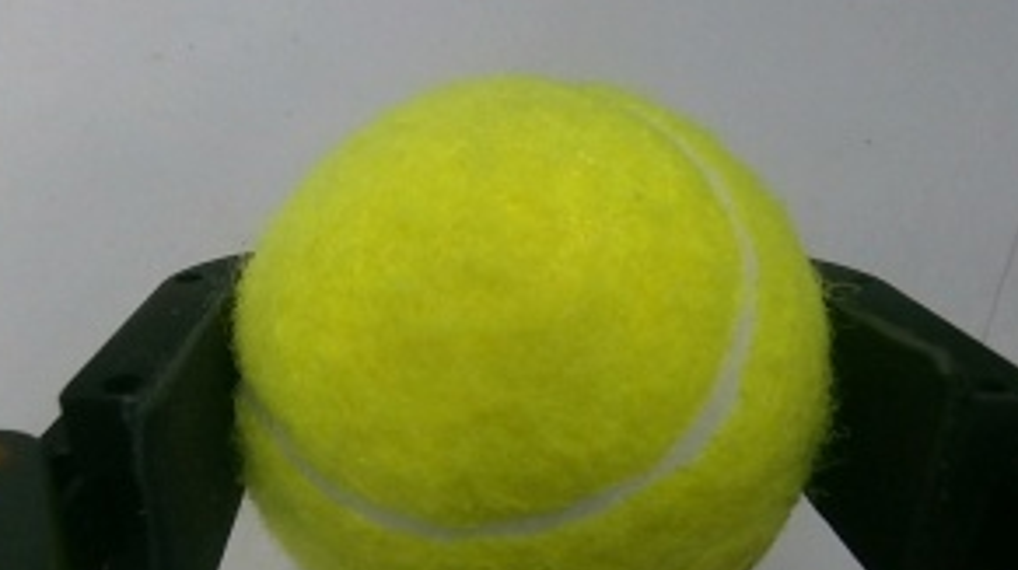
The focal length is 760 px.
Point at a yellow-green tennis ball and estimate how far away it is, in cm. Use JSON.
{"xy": [529, 323], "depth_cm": 7.5}
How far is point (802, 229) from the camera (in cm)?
19.0
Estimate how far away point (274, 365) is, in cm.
8.5
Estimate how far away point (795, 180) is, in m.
0.197
